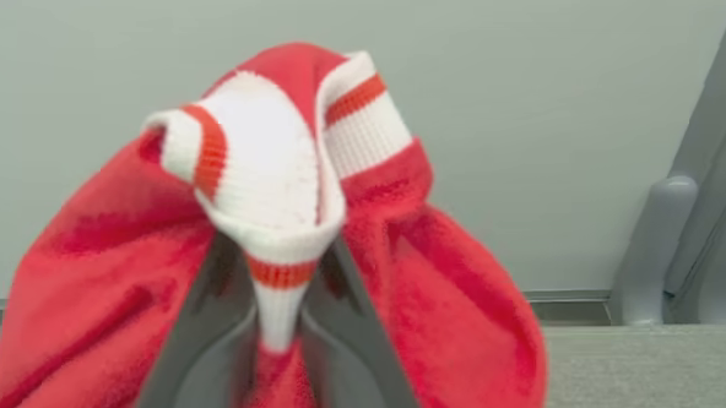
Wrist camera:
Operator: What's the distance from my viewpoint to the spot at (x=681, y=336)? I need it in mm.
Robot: I'd estimate 317 mm.
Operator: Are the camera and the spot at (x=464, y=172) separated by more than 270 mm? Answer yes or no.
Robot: yes
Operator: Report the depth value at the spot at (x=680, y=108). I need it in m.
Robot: Its depth is about 0.538 m.
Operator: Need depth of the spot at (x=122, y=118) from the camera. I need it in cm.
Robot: It's roughly 51.6 cm from the lens.
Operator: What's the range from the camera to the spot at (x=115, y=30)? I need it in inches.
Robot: Roughly 18.1 in.
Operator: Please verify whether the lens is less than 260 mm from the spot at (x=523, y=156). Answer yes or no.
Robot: no
